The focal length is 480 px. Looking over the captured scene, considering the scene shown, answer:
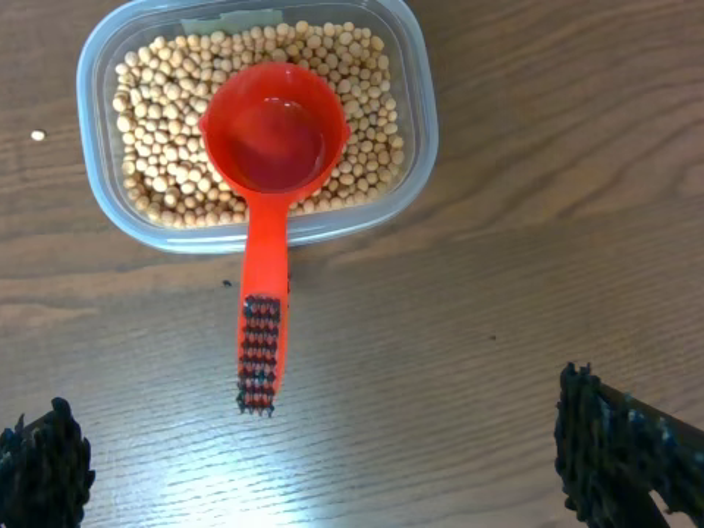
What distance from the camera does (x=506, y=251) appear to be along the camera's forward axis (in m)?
0.303

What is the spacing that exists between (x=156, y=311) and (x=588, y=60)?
309 millimetres

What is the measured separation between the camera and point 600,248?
31.2 cm

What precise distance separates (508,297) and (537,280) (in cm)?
2.1

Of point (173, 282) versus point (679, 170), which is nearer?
point (173, 282)

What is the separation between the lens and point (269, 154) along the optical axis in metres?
0.219

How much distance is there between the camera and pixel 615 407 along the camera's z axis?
0.084 meters

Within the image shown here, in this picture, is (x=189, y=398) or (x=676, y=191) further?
(x=676, y=191)

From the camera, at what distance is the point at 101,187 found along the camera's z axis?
0.655 ft

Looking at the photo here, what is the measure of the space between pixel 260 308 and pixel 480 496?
0.197m

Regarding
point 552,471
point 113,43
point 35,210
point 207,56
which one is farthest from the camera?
point 552,471

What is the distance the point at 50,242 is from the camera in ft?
0.866

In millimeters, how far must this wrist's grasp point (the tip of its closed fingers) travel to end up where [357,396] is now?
201

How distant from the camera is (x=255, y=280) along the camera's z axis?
0.661ft

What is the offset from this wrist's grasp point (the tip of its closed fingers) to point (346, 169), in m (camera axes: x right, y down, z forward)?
(0.007, -0.082, 0.146)

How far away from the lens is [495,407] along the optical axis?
0.990 ft

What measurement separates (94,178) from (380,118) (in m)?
0.140

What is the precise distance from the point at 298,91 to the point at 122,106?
0.275ft

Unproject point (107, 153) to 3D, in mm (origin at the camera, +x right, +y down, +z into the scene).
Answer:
(-111, -51, 206)

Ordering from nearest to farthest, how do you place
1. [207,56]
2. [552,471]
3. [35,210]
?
[207,56] → [35,210] → [552,471]

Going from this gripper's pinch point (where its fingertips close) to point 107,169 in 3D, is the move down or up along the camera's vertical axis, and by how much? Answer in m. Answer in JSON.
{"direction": "up", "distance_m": 0.077}

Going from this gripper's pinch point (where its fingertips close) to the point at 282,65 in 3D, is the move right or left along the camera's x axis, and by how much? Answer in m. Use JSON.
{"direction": "left", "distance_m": 0.022}

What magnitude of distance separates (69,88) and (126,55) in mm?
82

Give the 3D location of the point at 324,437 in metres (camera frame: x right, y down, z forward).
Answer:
(-0.017, 0.105, 0.287)

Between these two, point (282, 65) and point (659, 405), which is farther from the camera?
point (659, 405)

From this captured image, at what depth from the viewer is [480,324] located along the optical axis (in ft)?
0.986

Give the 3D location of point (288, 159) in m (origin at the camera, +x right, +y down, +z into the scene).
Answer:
(-0.030, -0.049, 0.220)
